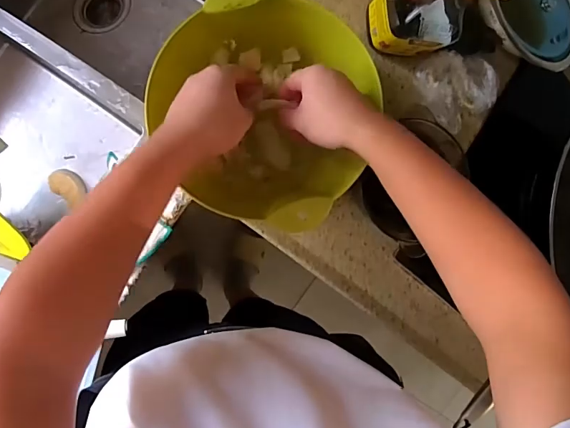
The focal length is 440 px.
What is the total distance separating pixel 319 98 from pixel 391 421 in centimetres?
28.5

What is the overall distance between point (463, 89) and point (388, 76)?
10.1cm

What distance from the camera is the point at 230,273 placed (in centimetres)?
128.0

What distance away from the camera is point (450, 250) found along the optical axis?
33.9cm

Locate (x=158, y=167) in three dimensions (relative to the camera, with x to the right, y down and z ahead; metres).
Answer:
(-0.099, -0.038, 0.338)

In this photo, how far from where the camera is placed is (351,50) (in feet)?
1.448

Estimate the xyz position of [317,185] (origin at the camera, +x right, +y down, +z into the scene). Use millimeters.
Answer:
(37, -33, 499)

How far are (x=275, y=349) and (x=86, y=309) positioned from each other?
6.31 inches

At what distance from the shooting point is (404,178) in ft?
1.163

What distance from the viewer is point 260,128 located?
50.5 cm

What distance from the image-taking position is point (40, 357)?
23.4 cm

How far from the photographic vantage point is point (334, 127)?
39.5cm

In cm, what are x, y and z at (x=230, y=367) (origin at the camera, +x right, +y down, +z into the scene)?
(-4.4, 12.3, 33.7)

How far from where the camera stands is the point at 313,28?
0.446 metres

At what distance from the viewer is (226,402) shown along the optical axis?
0.973 ft
